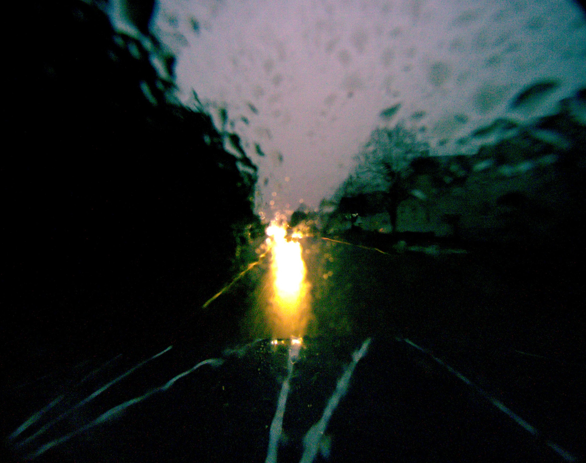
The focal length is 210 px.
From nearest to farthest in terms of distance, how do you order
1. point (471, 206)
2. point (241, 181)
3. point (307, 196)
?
point (241, 181) < point (471, 206) < point (307, 196)

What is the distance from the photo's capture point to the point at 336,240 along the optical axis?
87.3 ft

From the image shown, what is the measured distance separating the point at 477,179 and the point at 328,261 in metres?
16.8

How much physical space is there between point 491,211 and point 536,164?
4119 mm

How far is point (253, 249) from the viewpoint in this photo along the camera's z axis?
16641mm

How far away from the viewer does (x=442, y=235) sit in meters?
21.4

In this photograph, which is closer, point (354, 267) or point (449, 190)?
point (354, 267)

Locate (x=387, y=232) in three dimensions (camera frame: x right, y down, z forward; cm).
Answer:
(1334, 13, 2953)

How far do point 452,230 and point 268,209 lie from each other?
2928 centimetres

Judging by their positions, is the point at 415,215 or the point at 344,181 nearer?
the point at 415,215

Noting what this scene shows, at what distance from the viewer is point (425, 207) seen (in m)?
24.2

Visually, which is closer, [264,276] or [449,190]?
[264,276]

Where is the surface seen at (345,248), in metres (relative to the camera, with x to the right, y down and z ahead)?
(4.14, 1.35, 16.61)

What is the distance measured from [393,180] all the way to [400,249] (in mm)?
9554

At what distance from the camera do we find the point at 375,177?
836 inches

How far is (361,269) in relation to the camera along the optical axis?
27.0 ft

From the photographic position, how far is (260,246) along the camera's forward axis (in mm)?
20148

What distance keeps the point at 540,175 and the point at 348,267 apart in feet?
49.0

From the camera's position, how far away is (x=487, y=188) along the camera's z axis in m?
16.8

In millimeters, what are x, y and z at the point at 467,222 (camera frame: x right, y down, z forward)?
(15707, -824, 18836)

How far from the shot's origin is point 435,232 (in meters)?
21.5

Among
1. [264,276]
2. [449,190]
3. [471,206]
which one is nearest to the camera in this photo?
[264,276]

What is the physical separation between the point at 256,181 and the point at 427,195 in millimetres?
19791
